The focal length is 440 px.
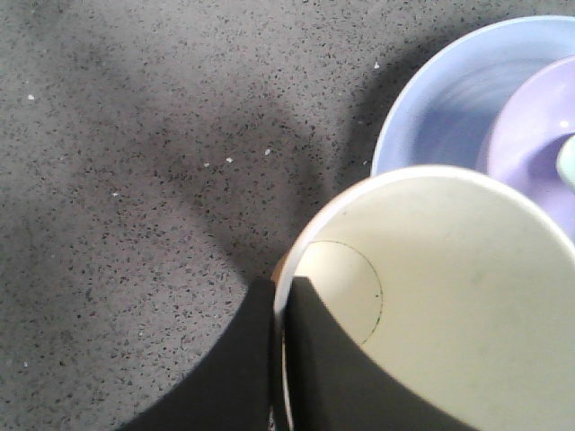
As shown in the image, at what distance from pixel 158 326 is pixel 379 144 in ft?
0.504

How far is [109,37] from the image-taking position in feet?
0.905

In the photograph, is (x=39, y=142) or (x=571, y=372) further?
(x=39, y=142)

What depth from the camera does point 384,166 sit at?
236 mm

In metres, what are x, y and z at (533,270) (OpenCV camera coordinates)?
(0.070, 0.020, 0.122)

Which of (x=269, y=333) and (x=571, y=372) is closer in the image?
(x=269, y=333)

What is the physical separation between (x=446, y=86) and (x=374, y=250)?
0.394 ft

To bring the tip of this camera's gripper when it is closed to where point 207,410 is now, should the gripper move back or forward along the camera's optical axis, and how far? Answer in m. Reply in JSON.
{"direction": "back", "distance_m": 0.057}

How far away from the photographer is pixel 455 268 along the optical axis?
14.4cm

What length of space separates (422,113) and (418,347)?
0.133 m

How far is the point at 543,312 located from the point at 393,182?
0.056 m

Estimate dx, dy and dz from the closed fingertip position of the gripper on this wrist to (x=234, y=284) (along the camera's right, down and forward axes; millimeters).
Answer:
(-24, 19, 126)

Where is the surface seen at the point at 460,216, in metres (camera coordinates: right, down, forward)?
(0.053, 0.006, 0.128)

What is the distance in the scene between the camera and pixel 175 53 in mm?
275

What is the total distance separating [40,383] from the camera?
23.5 centimetres

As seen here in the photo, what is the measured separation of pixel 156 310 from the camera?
243 millimetres

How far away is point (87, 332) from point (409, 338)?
171mm

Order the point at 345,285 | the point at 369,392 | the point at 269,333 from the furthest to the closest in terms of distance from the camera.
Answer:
the point at 345,285 > the point at 269,333 > the point at 369,392

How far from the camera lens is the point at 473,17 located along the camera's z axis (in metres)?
0.284

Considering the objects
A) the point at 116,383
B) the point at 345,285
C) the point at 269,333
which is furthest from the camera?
the point at 116,383

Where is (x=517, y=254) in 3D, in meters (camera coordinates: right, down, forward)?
(0.066, 0.016, 0.124)

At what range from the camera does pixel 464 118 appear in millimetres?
253

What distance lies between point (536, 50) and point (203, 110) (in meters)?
0.196

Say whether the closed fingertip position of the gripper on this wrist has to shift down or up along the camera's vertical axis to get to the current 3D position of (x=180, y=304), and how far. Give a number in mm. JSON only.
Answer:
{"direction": "down", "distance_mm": 30}

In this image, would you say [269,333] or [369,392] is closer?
[369,392]

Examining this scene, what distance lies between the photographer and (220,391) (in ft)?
0.225

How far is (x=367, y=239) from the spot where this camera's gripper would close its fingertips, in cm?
6.2
